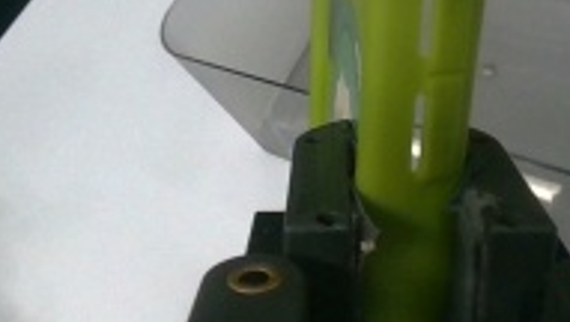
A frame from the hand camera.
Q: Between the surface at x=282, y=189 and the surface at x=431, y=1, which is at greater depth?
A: the surface at x=282, y=189
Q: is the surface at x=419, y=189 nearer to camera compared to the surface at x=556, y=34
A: yes
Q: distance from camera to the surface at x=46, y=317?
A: 37.7 cm
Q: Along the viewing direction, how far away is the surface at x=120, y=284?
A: 36.6 cm
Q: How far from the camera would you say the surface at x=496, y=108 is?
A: 31.9 cm
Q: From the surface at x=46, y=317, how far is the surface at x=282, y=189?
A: 15.4 cm
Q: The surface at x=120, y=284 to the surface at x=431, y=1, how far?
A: 32.2 cm
